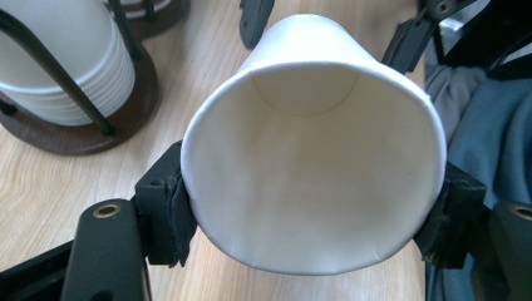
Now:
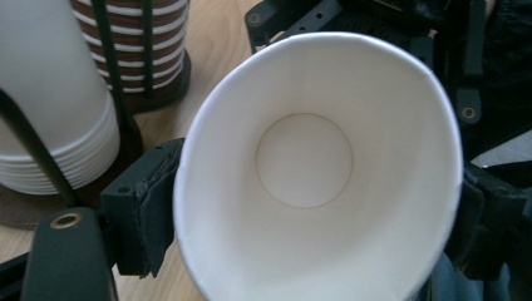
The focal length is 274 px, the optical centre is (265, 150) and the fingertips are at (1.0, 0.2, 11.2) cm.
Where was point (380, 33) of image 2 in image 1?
out of view
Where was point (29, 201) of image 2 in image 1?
[70, 131]
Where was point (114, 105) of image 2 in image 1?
[120, 32]
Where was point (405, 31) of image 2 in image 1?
out of view
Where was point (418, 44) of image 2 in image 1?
out of view
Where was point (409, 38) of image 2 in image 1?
out of view
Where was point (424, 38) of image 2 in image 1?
out of view
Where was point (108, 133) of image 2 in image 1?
[121, 59]
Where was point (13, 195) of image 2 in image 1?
[54, 127]
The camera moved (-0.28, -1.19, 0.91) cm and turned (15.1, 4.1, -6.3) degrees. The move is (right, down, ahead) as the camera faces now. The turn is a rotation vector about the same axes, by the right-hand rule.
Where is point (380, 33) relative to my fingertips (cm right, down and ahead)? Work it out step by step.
Match in image 1: out of view, so can't triangulate
Depth by eye ≈ 13.7 cm
Right of the camera = (x − centre x) × depth / focal length = (380 − 265) × 13.7 / 274 = 5.8 cm
Down from the camera = (y − centre y) × depth / focal length = (33 − 150) × 13.7 / 274 = -5.8 cm
Offset = (right, down, depth) − fingertips = (5.8, -5.8, 13.7) − (1.0, 0.2, 11.2) = (4.8, -6.0, 2.5) cm
Would closing now pinch that exact spot? no
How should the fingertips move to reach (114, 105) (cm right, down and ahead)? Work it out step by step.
Match in image 1: (120, 32)
Lens distortion: small, but there's too little parallax to triangulate reliably
Depth by eye ≈ 18.3 cm
Right of the camera = (x − centre x) × depth / focal length = (114 − 265) × 18.3 / 274 = -10.1 cm
Down from the camera = (y − centre y) × depth / focal length = (105 − 150) × 18.3 / 274 = -3.0 cm
Offset = (right, down, depth) − fingertips = (-10.1, -3.0, 18.3) − (1.0, 0.2, 11.2) = (-11.1, -3.2, 7.1) cm
Would closing now pinch that exact spot? no
